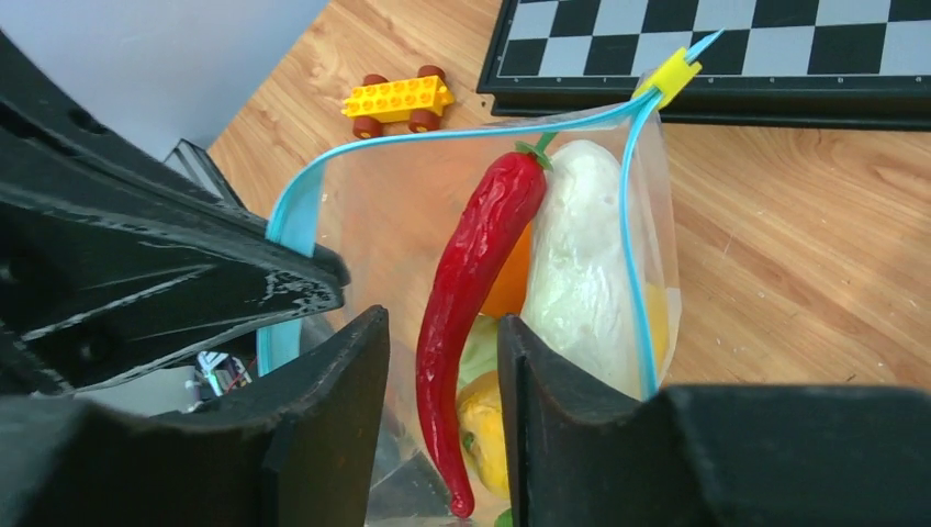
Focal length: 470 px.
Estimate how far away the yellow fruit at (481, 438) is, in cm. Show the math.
True size ≈ 4.7 cm
Endpoints: (476, 378), (486, 486)
Size in pixels = sqrt((486 - 476)^2 + (486 - 378)^2) = 108 px
Depth = focal length * true size / size in pixels = 470 * 4.7 / 108 = 20.5 cm
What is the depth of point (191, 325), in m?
0.141
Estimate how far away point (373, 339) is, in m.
0.121
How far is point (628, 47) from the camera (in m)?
0.347
